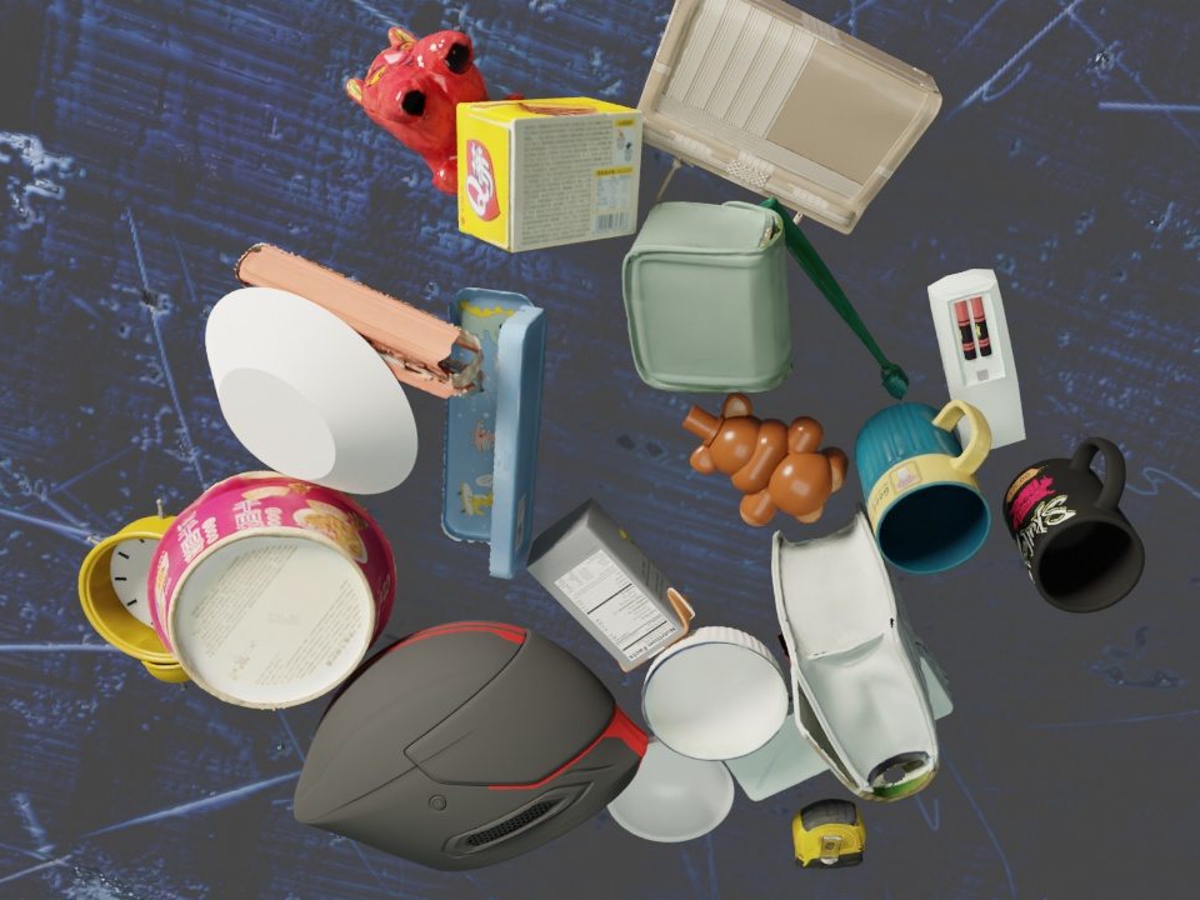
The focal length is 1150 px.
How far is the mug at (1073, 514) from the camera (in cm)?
86.7
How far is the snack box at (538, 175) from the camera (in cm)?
73.7
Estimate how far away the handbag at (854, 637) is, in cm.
85.4
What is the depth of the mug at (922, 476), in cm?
83.4
